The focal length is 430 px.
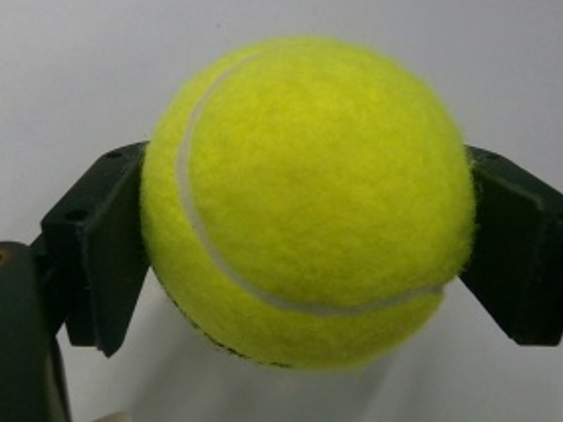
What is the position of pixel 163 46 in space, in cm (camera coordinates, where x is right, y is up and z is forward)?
(-4.9, 6.8, 17.6)

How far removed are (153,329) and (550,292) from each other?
104 millimetres

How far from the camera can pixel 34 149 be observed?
0.490ft

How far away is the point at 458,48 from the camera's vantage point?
199 mm

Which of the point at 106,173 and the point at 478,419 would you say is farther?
the point at 478,419

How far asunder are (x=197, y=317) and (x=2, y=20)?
0.533 feet

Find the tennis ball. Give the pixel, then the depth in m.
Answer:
(306, 199), 0.077 m

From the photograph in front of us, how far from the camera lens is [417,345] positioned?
0.455 ft

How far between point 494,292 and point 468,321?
0.059m

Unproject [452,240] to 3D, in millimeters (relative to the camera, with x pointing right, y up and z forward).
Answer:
(34, -6, 86)

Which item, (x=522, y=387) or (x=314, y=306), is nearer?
(x=314, y=306)

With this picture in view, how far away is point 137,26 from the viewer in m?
0.179

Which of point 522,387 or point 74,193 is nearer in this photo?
point 74,193

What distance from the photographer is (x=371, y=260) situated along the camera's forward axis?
0.078 meters

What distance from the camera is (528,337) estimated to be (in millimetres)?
86

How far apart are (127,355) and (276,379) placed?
0.045m

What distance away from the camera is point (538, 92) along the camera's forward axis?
19.4 cm

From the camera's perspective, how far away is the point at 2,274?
0.068 m
